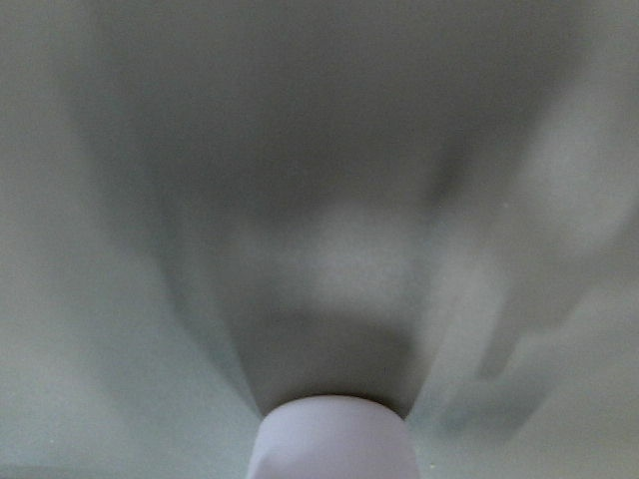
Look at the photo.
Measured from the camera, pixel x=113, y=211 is 4 inches away.
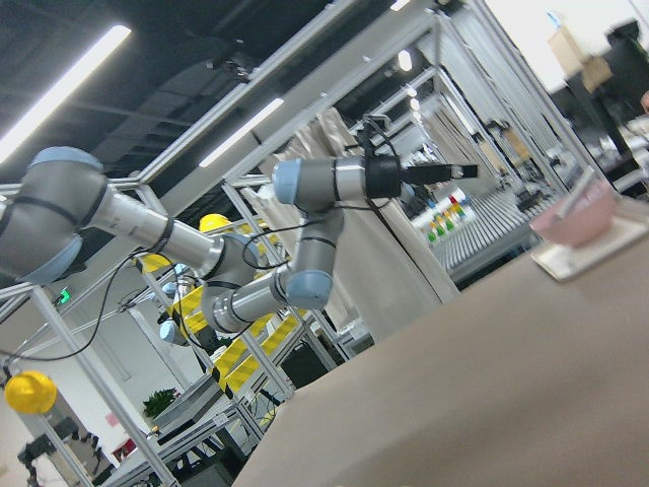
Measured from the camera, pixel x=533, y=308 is 39 inches away.
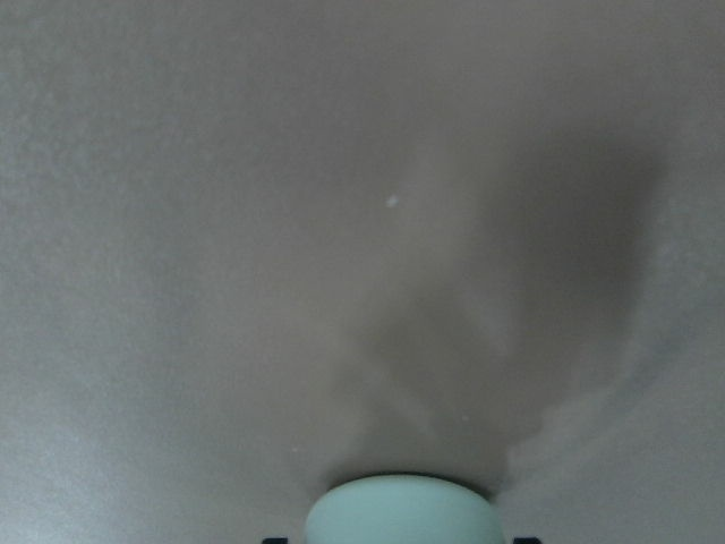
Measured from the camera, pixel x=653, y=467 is 5 inches away.
